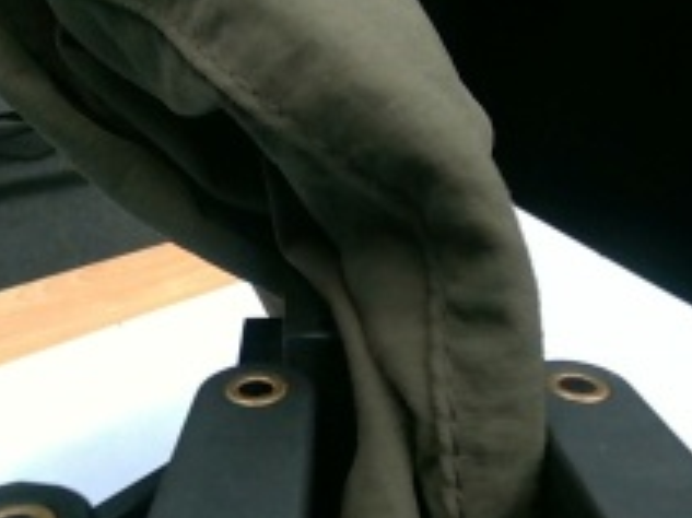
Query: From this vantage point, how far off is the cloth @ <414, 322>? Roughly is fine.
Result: The depth is 8cm.
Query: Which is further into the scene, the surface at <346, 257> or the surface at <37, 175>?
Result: The surface at <37, 175> is further.
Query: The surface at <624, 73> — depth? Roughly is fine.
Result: That's 116cm.
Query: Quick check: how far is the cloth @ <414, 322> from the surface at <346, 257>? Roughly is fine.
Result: They're about 1cm apart.
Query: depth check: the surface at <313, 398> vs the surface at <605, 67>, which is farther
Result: The surface at <605, 67> sits farther back.
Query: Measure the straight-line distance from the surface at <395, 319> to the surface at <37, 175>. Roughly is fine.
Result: I get 212cm.
